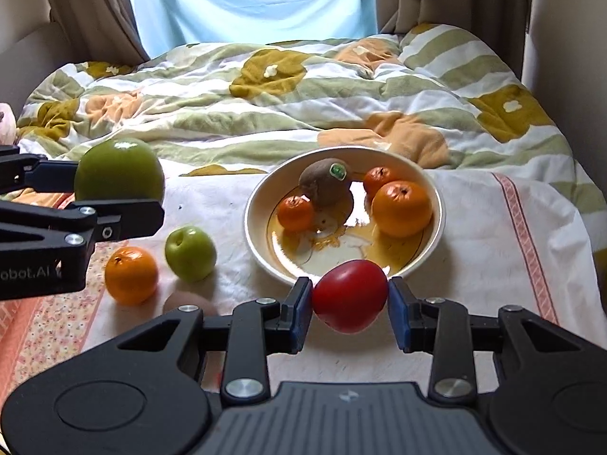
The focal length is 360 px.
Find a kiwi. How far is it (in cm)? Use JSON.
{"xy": [324, 182], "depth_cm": 36.2}
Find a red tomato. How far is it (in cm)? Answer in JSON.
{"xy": [351, 294], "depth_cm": 13.1}
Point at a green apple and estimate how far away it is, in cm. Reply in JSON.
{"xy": [190, 249], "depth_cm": 30.6}
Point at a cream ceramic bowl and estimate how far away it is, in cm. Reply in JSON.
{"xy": [274, 186], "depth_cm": 39.1}
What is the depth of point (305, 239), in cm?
35.5
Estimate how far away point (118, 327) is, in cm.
28.7
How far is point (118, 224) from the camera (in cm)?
12.8
